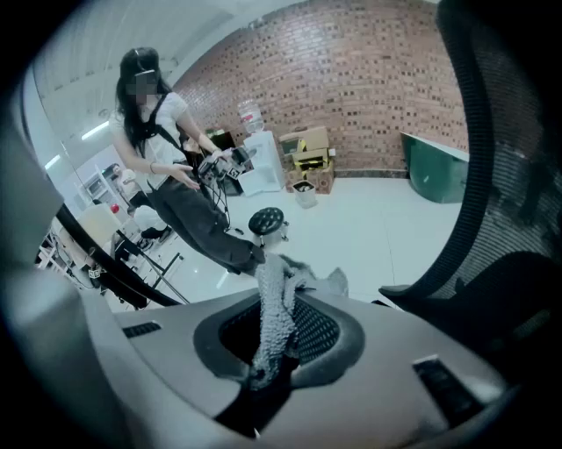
estimated depth of the spot at (392,249):
3 feet
foreground pick, the spot at (285,234) vs the spot at (239,126):
the spot at (285,234)
which farther the spot at (299,167) or the spot at (306,308):
the spot at (299,167)
extra camera distance the spot at (292,166) compared to the spot at (347,197):
1 foot
true distance the spot at (392,249) to the spot at (347,197):
3 feet
